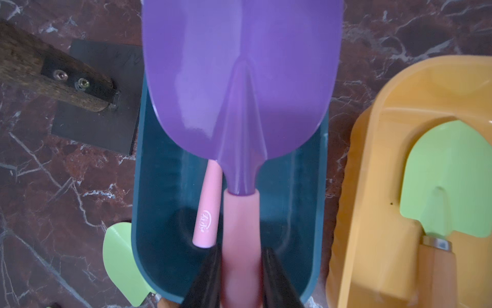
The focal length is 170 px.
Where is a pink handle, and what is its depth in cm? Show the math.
Location: (241, 245)
Edges: (222, 248), (260, 248)
Size in the image = 260 - 222 = 38 px
Physical size ≈ 1.8 cm
Distance = focal length * physical size / size in the image = 170 * 1.8 / 38 = 8.1 cm
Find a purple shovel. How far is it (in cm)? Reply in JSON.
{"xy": [241, 61], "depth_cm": 7.3}
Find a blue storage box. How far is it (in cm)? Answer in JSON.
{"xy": [170, 170], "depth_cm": 19.9}
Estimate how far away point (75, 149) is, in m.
0.261
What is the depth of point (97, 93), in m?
0.221
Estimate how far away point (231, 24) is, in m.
0.070
